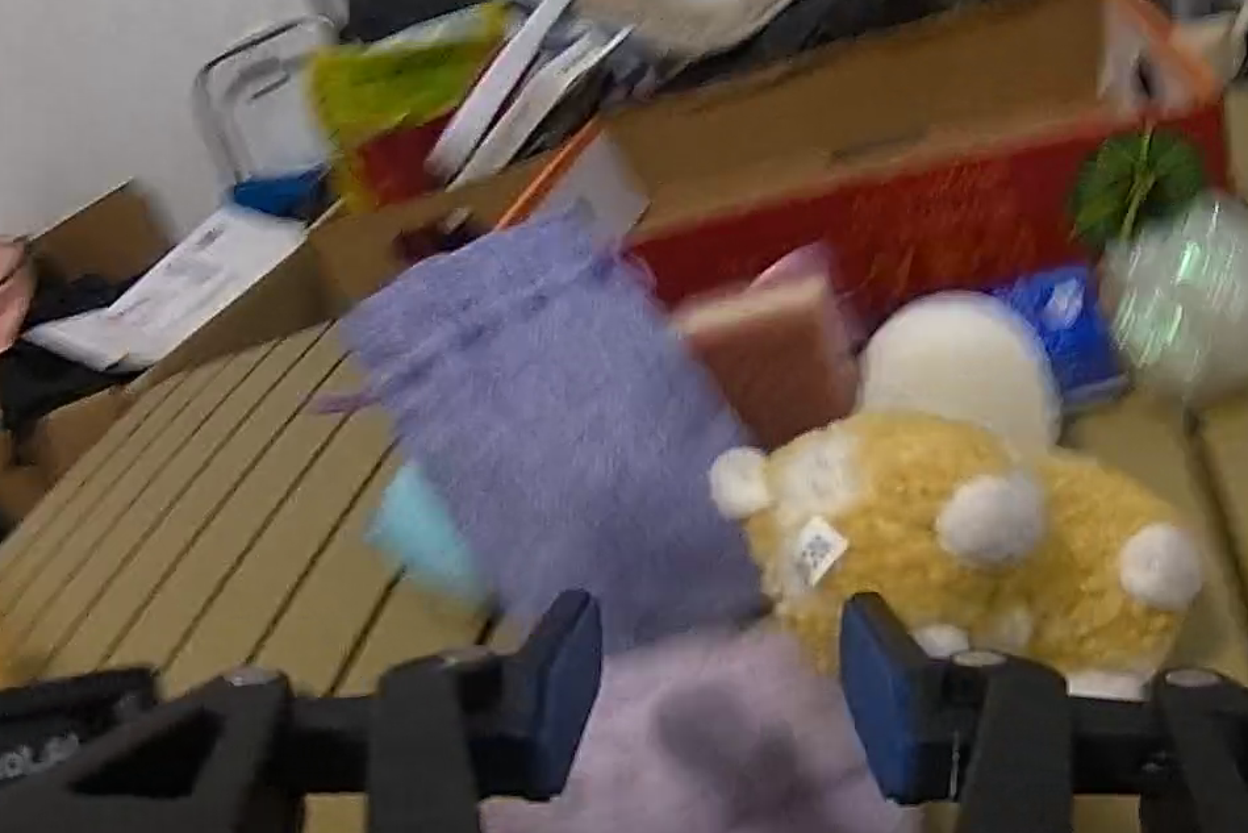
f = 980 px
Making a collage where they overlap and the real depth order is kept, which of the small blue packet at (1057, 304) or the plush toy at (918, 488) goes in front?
the plush toy
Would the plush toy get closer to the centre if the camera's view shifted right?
yes
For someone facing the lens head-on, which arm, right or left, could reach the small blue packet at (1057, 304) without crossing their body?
left
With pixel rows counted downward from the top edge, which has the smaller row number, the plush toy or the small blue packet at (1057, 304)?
the small blue packet
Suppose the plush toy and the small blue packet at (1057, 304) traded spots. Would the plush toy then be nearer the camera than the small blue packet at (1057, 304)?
no
